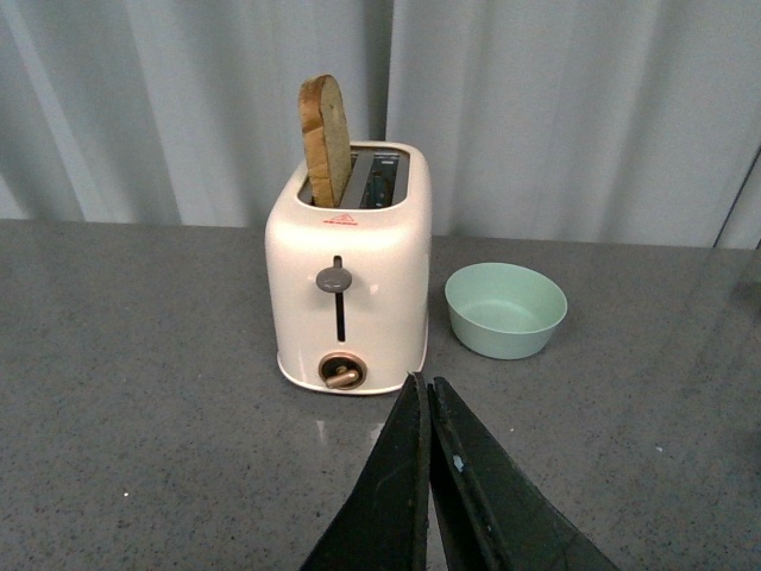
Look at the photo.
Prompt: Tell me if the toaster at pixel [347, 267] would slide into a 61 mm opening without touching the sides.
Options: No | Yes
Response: No

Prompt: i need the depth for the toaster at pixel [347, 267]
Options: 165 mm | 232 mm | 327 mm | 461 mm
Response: 327 mm

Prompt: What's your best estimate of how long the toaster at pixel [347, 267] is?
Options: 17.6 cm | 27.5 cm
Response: 17.6 cm

